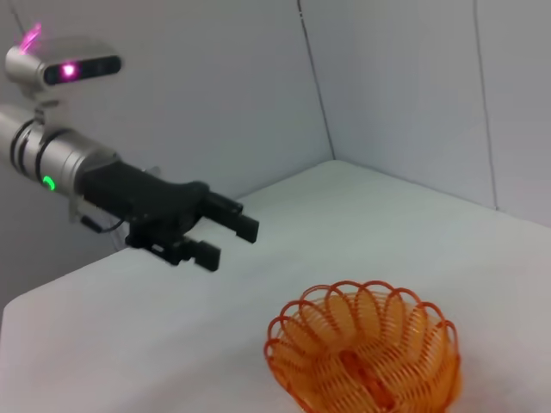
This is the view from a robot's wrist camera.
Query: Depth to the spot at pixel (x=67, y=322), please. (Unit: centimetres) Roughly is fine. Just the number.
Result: 67
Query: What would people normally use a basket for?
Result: Holding or carrying things, such as fruit or bread.
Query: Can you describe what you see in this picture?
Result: A robot arm with a black two-fingered gripper and a mounted camera is above a white table that holds an orange woven-style basket with a looped rim, with pale panels behind.
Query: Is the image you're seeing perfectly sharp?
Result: No, it's a little blurry.
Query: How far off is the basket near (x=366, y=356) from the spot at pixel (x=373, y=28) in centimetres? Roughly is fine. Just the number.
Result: 45
